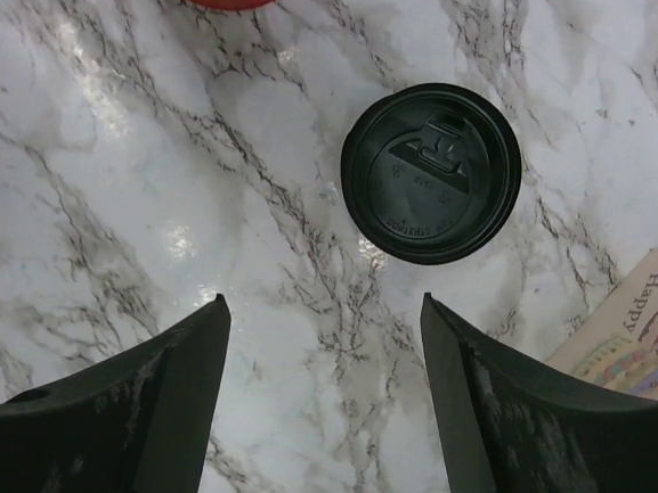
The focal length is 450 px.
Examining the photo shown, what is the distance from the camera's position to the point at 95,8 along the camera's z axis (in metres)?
0.246

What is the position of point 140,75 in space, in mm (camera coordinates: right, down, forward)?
(-106, -96, 255)

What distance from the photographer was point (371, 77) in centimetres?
26.1

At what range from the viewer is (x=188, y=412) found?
0.111 metres

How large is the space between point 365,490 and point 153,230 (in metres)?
0.239

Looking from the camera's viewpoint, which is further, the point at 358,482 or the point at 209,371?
the point at 358,482

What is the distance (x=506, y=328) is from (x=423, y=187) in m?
0.128

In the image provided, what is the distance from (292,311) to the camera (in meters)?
0.292

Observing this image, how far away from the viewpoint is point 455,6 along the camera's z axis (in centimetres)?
25.4

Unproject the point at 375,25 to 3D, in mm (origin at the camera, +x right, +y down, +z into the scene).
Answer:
(27, -126, 254)

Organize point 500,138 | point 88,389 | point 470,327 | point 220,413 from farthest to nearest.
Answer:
point 220,413, point 500,138, point 470,327, point 88,389

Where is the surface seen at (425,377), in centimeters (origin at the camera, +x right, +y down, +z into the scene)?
(6.8, 9.1, 30.8)

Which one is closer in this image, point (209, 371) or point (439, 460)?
point (209, 371)

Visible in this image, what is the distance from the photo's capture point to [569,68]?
0.870 ft

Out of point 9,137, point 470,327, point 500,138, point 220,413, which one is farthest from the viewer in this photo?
point 220,413

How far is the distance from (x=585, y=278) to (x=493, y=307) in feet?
0.218

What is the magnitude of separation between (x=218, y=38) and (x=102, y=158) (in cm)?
9.7

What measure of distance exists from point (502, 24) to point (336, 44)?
0.319ft

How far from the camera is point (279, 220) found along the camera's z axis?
0.911 feet

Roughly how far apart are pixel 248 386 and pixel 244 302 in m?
0.061

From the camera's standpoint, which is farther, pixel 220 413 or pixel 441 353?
pixel 220 413

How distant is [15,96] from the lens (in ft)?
0.833

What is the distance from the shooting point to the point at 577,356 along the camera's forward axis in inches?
11.39
